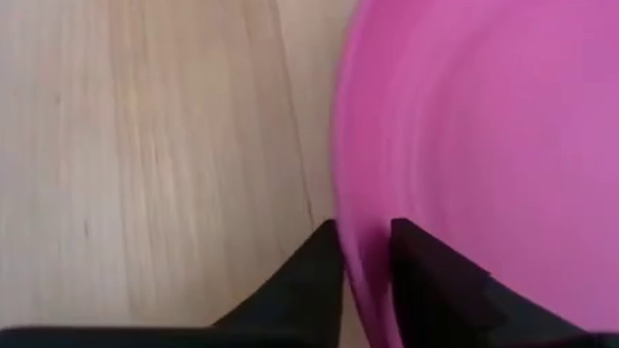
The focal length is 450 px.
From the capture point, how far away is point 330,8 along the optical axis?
0.12m

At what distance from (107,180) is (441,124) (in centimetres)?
8.7

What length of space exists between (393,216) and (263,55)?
2.10 inches

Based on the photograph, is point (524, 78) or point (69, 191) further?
point (524, 78)

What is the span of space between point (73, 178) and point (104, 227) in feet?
0.04

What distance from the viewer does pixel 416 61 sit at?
0.409ft

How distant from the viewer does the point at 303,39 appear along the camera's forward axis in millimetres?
119

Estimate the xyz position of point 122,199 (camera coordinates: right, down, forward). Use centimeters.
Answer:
(-4.3, 0.6, 10.4)

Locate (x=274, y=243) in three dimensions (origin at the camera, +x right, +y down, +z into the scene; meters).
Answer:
(-0.008, 0.016, 0.107)

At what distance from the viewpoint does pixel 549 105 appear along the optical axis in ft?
0.42

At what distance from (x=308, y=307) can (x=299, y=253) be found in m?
0.02

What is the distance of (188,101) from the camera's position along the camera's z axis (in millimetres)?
111

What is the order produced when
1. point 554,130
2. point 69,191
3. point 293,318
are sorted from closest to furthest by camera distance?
point 293,318 < point 69,191 < point 554,130

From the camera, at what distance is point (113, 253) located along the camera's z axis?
0.333ft

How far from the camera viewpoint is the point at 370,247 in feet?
0.35

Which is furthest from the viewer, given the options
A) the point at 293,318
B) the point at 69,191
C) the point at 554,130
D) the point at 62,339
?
the point at 554,130

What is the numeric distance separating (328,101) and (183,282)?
0.187 ft

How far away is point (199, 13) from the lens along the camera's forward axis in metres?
0.12

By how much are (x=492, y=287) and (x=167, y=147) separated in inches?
3.05

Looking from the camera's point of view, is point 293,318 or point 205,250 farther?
point 205,250

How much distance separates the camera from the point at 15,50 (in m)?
0.11

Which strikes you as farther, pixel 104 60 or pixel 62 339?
pixel 104 60

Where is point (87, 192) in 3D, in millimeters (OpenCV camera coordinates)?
(-51, 4, 104)
